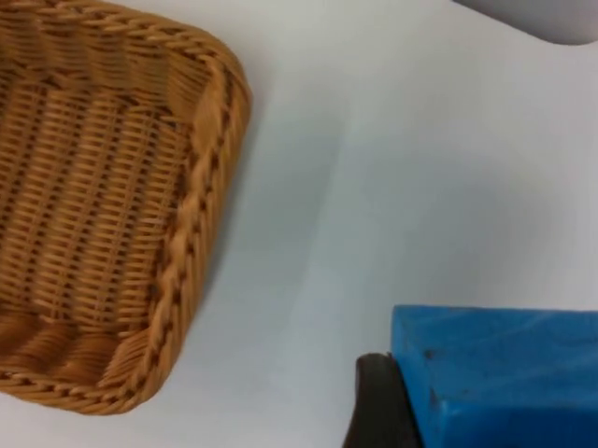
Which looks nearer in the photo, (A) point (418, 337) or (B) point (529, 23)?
(A) point (418, 337)

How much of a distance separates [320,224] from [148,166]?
0.107 m

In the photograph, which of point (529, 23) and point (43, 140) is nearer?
point (43, 140)

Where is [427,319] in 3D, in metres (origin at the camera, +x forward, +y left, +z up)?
(0.116, -0.026, -0.016)

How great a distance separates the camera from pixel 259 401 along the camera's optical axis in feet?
1.083

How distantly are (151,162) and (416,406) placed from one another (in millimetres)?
272

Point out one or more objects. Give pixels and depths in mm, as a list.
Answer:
- basket [192,234]: 276 mm
- blue cube [500,373]: 91 mm

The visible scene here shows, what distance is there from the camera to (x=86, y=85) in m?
0.335

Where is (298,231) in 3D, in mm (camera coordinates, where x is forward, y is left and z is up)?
(341, 0, 6)

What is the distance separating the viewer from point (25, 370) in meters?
0.273

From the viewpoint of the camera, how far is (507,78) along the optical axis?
0.350 m

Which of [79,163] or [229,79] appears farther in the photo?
[79,163]

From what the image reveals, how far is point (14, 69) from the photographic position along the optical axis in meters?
0.339

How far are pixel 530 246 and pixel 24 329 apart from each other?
28.8 cm

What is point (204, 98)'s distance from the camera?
303 mm

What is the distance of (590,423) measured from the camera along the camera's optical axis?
0.266 ft

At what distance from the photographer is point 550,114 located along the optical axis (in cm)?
34.7

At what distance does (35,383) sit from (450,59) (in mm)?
292
